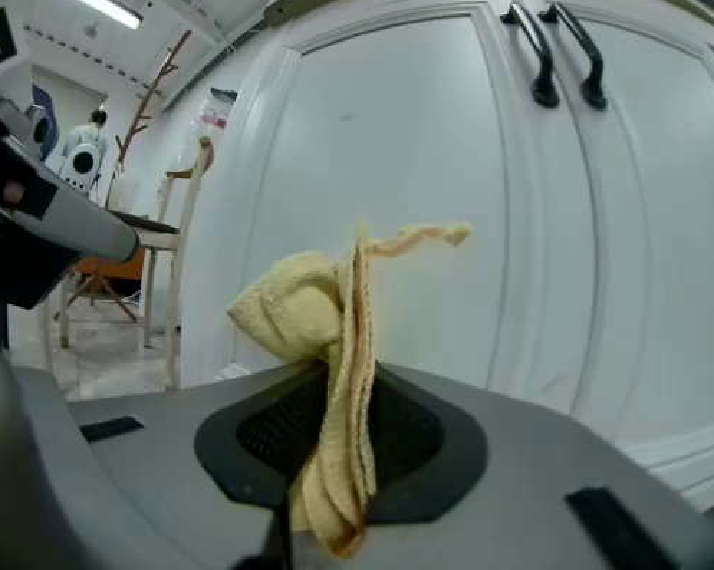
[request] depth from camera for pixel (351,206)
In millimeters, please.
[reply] I'd say 135 millimeters.
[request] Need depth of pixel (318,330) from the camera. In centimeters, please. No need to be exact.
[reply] I'd estimate 10 centimeters.
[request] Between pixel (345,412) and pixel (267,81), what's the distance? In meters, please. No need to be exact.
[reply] Close to 0.33 meters.
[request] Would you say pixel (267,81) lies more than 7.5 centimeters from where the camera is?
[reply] yes
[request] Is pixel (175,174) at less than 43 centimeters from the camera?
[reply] no
